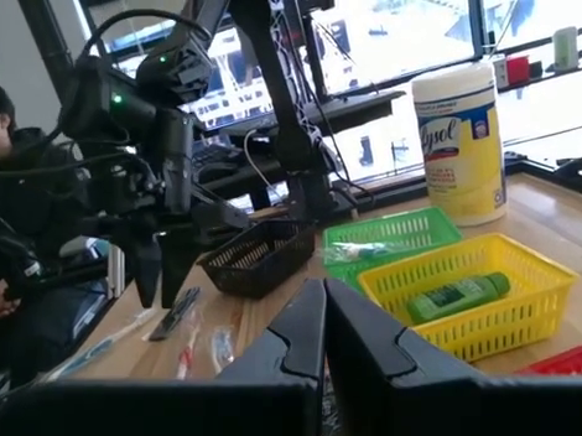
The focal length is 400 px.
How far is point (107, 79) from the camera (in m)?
0.357
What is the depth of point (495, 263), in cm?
40.0
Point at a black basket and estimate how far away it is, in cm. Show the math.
Position in the image: (286, 245)
Endpoints: (217, 286), (314, 226)
Span in the image = √((314 - 217)² + (286 - 226)²) = 114 px
Physical span ≈ 16.0 cm
Depth = focal length · physical span / span in the image = 400 · 16.0 / 114 = 56.1 cm
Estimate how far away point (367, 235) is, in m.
0.526
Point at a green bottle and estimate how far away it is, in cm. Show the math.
Position in the image: (476, 290)
Endpoints: (409, 313), (508, 279)
Span in the image = √((508 - 409)² + (313 - 279)²) = 105 px
Physical span ≈ 10.0 cm
Depth = focal length · physical span / span in the image = 400 · 10.0 / 105 = 38.1 cm
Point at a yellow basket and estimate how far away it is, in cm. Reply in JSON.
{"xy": [518, 321], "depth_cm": 31.1}
